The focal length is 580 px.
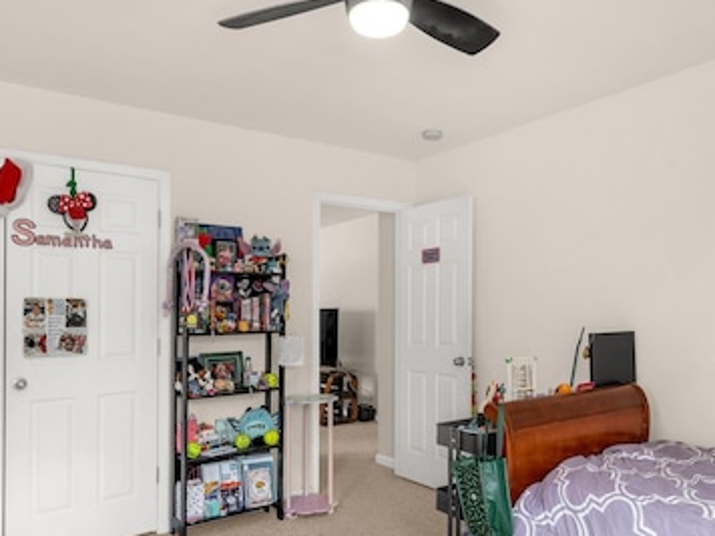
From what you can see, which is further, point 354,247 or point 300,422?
point 354,247

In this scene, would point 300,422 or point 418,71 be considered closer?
point 418,71

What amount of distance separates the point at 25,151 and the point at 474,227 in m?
2.70

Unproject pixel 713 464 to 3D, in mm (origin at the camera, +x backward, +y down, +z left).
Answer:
(-2271, 822, -1491)

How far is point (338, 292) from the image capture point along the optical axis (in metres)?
7.45

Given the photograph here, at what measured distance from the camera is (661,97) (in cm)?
298

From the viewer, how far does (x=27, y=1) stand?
2.44 m

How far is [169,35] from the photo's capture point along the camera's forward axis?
2.68 m

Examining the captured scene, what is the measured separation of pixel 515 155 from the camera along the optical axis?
3.79 metres

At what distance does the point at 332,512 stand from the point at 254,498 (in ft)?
1.71

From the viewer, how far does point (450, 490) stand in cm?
245

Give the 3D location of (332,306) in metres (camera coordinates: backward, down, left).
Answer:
(-7.57, 0.52, 0.30)

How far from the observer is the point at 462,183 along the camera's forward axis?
165 inches

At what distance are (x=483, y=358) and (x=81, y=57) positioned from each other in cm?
286

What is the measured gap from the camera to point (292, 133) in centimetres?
396

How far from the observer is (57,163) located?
324 centimetres

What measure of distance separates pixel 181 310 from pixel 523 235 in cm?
213

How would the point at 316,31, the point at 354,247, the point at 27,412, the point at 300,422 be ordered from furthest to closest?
the point at 354,247 > the point at 300,422 > the point at 27,412 > the point at 316,31

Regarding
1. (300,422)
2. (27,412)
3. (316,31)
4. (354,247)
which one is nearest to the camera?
(316,31)

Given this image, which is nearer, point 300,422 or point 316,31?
point 316,31

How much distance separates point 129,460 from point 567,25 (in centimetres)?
316

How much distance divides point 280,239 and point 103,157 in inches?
44.1

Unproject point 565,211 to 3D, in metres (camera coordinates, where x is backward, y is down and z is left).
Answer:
(-3.45, -0.33, -1.25)
